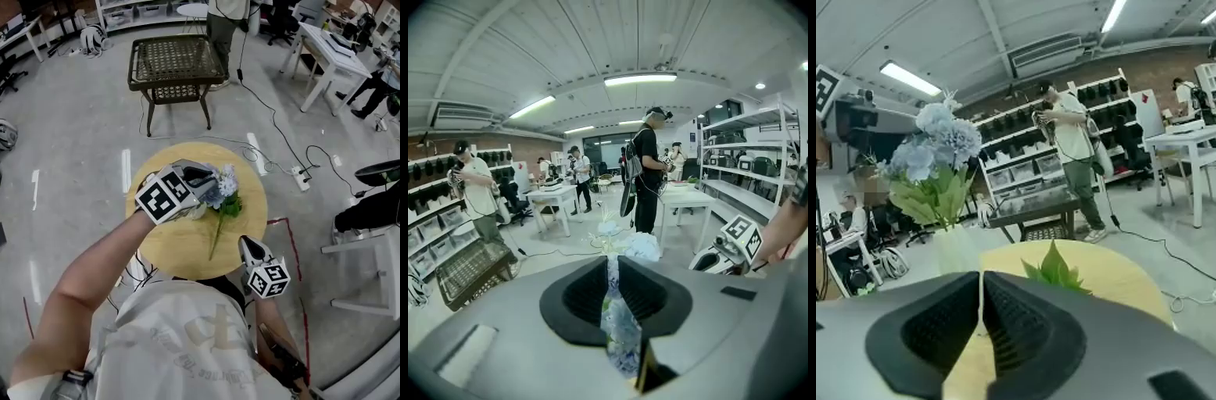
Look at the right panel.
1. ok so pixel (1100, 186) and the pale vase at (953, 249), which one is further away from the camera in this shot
Pixel (1100, 186)
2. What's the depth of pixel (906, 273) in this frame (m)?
2.08 meters
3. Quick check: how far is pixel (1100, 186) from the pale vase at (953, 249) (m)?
3.15 meters
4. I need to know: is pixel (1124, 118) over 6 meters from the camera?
No
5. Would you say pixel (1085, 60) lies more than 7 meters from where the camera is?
No
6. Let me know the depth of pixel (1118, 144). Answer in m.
2.98 meters
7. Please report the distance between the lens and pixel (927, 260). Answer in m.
2.46 meters
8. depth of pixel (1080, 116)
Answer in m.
1.48 meters
